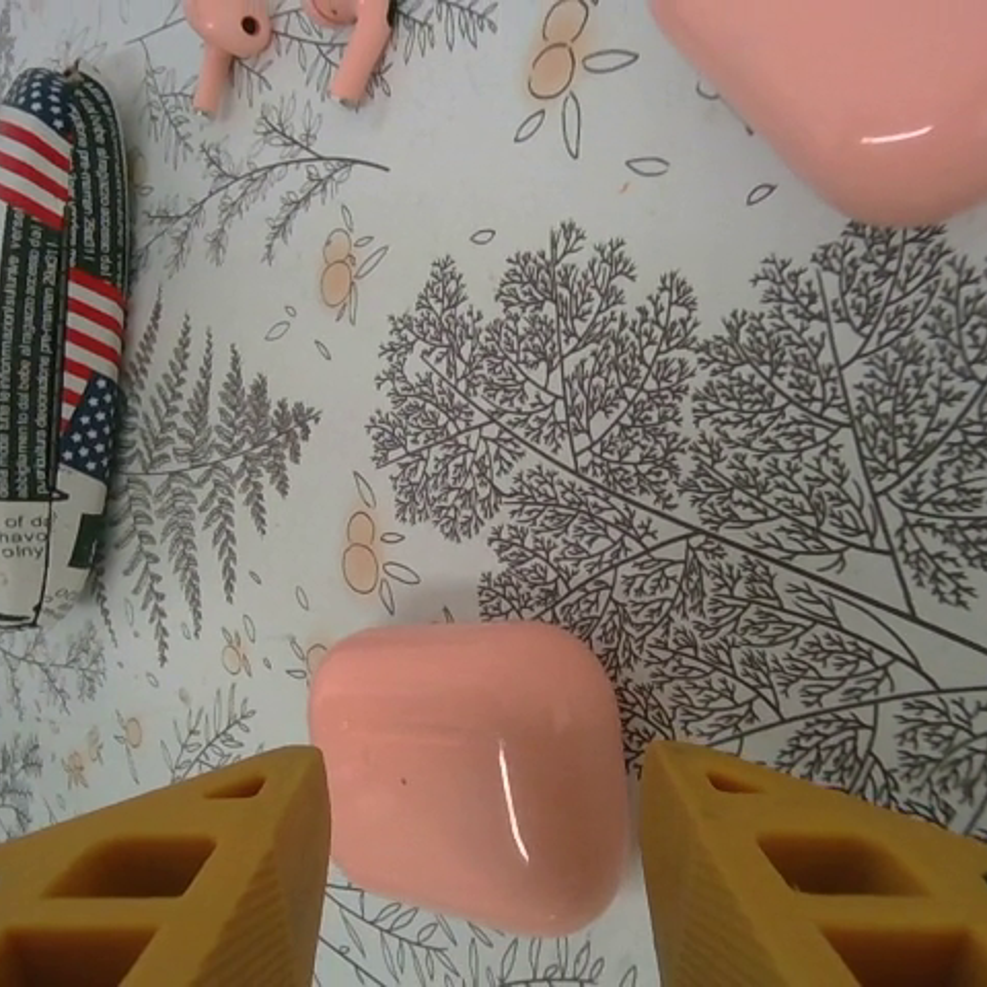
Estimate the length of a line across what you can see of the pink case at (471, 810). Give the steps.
Physical span ≈ 4.1 cm
Endpoints: (463, 623), (476, 921)
Apparent span = √((476 - 463)² + (921 - 623)²) = 298 px
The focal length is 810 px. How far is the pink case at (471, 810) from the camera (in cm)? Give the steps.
Distance from the camera = focal length · physical span / apparent span = 810 · 4.1 / 298 = 11.1 cm
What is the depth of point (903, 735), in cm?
9.6
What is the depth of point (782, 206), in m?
0.11
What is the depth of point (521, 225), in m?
0.14
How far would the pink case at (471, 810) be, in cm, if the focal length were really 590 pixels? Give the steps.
Distance from the camera = focal length · physical span / apparent span = 590 · 4.1 / 298 = 8.1 cm
